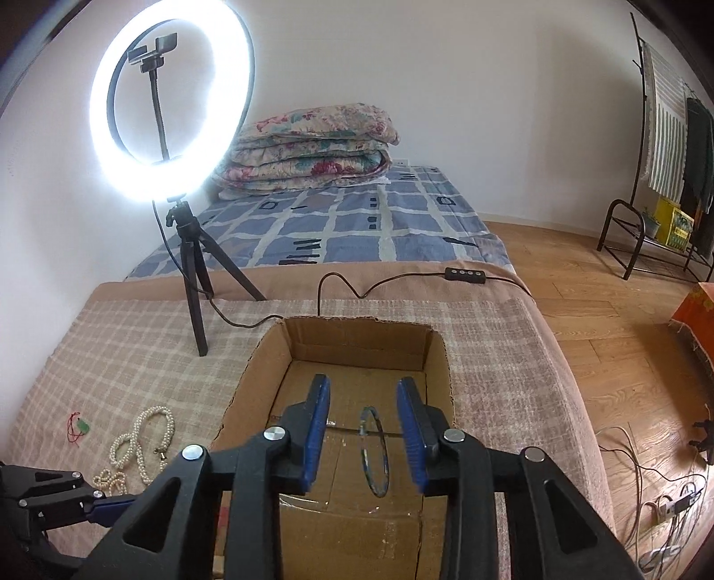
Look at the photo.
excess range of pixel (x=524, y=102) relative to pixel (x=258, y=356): 0.694 metres
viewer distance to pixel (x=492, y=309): 0.359 metres
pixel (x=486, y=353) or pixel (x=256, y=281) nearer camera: pixel (x=486, y=353)
